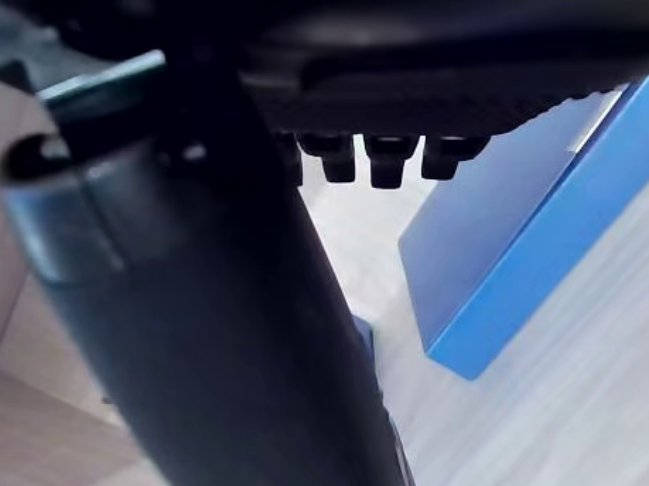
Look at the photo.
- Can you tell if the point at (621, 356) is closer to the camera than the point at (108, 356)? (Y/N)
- N
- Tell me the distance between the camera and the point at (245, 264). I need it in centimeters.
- 5.0 cm
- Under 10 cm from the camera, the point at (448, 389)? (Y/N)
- N
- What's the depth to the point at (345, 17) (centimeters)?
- 4.6 cm
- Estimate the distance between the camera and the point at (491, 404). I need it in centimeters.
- 22.9 cm
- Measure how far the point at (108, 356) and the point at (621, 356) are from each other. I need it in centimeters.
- 18.8 cm
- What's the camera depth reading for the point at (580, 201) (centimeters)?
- 20.2 cm
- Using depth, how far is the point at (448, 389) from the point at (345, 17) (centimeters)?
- 27.3 cm
